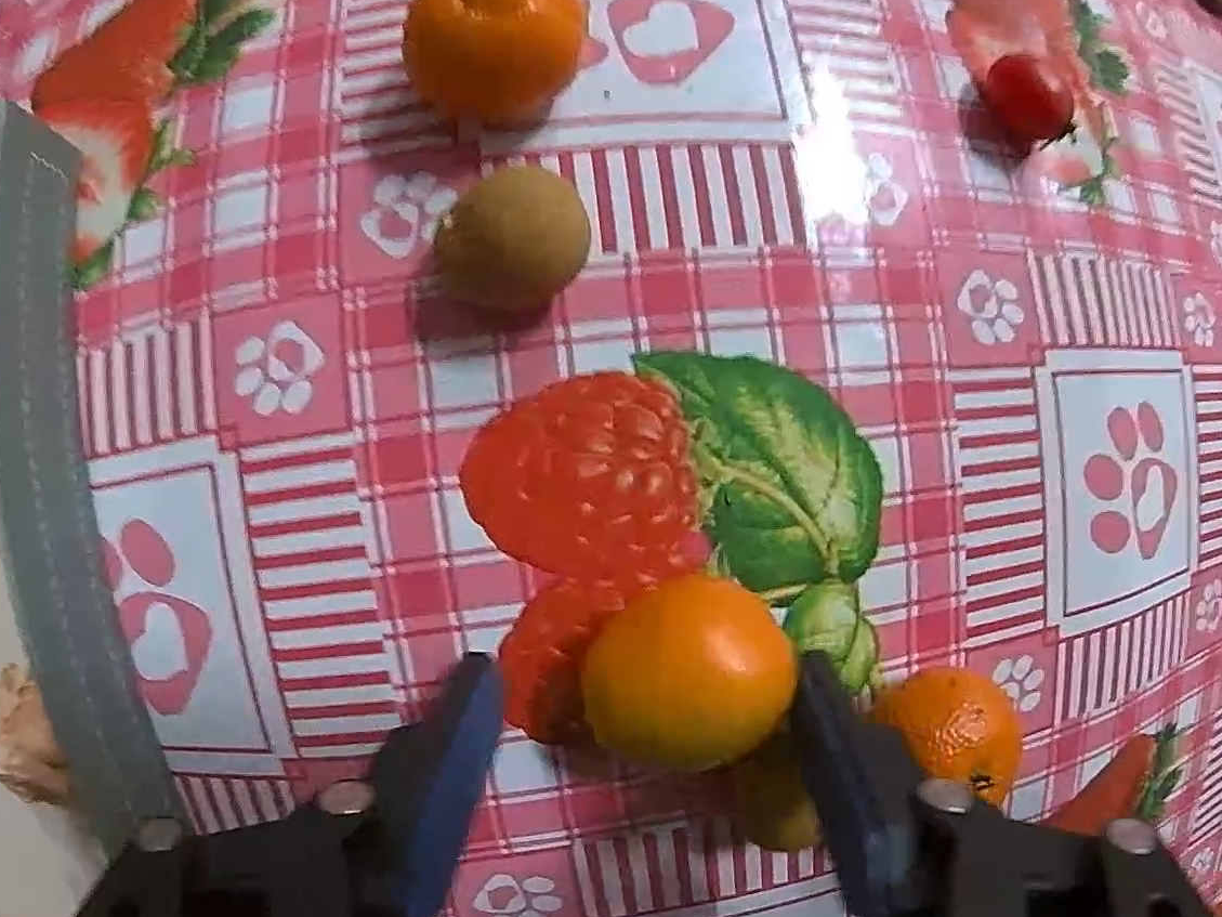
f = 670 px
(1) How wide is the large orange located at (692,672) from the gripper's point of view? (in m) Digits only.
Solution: 0.037
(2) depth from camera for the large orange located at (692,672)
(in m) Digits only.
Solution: 0.103
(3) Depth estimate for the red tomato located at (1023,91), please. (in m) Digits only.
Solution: 0.120
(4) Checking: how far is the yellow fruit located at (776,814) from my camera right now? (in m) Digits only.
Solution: 0.118
